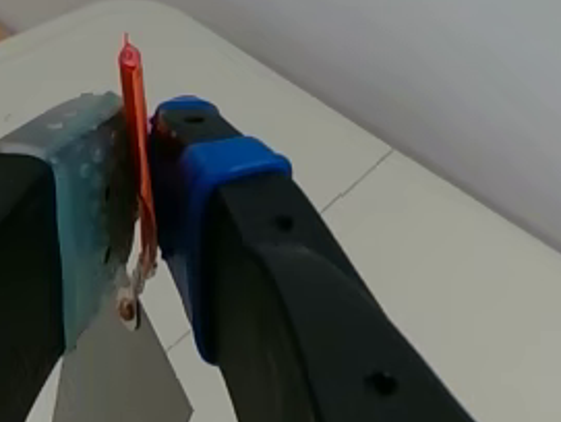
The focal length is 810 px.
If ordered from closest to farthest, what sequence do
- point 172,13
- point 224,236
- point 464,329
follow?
point 224,236 < point 464,329 < point 172,13

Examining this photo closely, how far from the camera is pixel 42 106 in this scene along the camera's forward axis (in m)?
0.569

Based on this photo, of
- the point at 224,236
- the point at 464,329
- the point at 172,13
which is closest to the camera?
the point at 224,236

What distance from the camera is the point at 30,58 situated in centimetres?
59.7

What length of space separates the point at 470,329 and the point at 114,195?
44.7 cm

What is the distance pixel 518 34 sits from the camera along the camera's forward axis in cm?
60.9

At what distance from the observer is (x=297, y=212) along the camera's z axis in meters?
0.095

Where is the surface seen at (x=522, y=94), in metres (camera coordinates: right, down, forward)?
(0.186, -0.091, 0.634)

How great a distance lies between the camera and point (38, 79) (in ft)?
1.923

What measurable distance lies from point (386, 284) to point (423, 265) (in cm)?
3.5

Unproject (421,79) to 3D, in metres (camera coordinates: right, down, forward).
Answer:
(0.116, -0.110, 0.676)

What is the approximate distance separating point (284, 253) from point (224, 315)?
1.9cm

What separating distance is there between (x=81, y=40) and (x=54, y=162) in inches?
21.98

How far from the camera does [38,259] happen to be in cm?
9.8

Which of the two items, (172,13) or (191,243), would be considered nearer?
(191,243)

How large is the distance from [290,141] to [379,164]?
2.75 inches

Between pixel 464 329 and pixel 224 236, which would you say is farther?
pixel 464 329

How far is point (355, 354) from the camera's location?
0.072 metres

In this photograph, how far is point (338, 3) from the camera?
2.232 ft

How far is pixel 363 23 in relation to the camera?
2.223 feet

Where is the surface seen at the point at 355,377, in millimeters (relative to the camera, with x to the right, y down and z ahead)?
(6, 14, 69)

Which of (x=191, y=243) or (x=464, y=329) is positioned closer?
(x=191, y=243)

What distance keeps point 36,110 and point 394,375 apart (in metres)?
0.533
